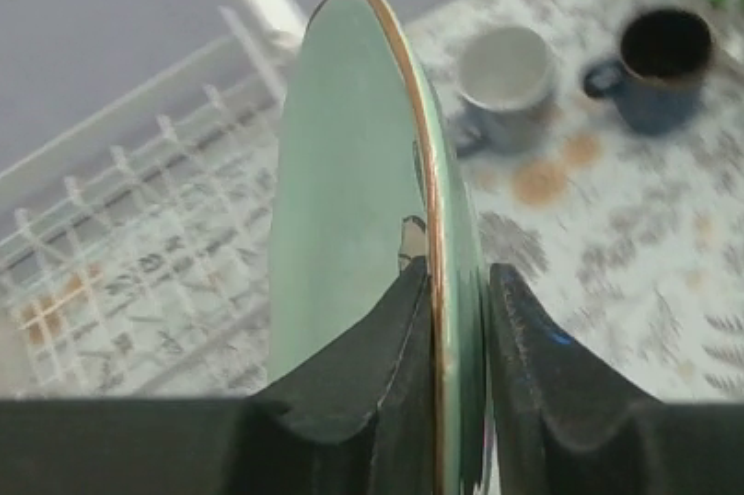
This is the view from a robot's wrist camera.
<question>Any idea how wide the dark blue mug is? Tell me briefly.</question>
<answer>Best guess: 8.3 cm.</answer>
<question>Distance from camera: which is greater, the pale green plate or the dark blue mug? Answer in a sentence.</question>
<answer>It would be the dark blue mug.</answer>
